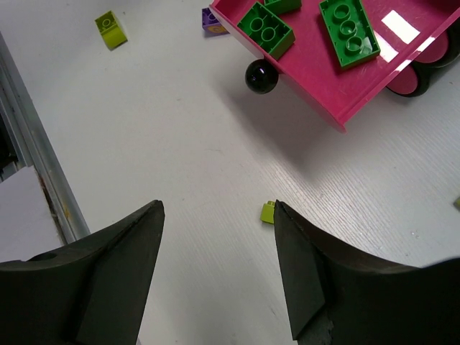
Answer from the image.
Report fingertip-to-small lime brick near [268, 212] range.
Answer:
17.1 cm.
